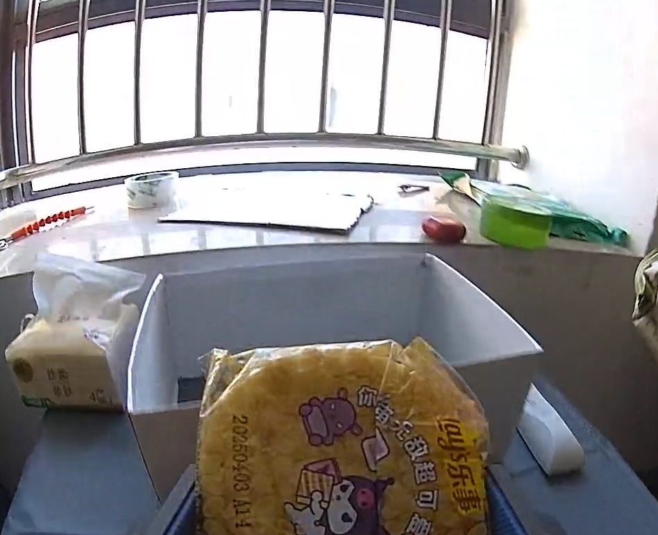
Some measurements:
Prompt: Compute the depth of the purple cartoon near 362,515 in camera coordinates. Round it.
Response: approximately 9 cm

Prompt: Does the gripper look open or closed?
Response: Can't tell; the jaws are mostly hidden

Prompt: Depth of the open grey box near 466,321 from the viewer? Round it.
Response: approximately 39 cm

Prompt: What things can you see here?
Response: Snack packet, open box, tissues, tape rolls, green packet, window bars

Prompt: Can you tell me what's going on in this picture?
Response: A yellow snack packet with cartoon characters is in front of an open white box, with a pack of tissues beside it and a cluttered windowsill behind.

